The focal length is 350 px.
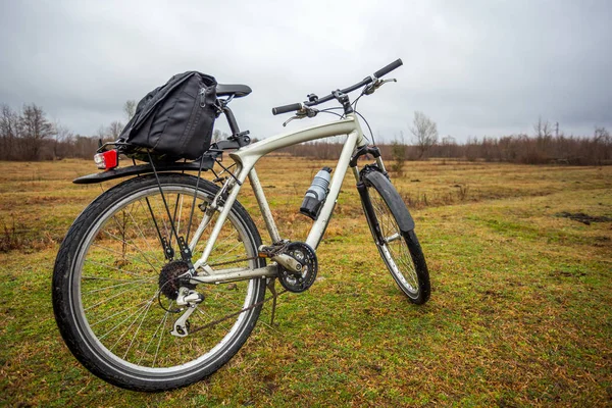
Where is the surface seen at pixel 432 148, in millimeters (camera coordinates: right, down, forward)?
(25813, -11300, 70688)

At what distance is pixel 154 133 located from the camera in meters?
1.95

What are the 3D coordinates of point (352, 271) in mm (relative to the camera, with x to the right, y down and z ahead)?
(534, 781, 4004)

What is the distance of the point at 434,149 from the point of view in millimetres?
70688

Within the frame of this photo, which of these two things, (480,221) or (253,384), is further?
(480,221)

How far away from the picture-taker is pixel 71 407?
189 cm

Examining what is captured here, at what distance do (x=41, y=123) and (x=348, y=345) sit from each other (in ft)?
245

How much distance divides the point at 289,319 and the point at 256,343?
1.35 ft

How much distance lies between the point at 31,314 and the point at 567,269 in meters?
5.45

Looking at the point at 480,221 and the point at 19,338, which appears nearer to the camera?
the point at 19,338

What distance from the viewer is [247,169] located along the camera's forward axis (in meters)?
2.36

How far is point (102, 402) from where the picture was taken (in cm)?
195

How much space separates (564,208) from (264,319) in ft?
32.4

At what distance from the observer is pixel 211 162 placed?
2.29m

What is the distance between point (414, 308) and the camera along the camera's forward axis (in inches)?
121

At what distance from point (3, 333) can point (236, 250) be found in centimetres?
266

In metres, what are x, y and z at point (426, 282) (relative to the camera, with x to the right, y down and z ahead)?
(1.00, 0.65, 2.88)

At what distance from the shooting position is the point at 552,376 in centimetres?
216

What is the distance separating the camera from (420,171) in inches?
1184

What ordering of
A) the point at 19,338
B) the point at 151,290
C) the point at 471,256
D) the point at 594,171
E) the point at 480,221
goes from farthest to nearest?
1. the point at 594,171
2. the point at 480,221
3. the point at 471,256
4. the point at 151,290
5. the point at 19,338

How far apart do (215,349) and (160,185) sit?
1.11 m

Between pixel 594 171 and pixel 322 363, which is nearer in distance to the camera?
pixel 322 363

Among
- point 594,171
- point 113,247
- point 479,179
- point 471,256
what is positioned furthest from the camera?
point 594,171
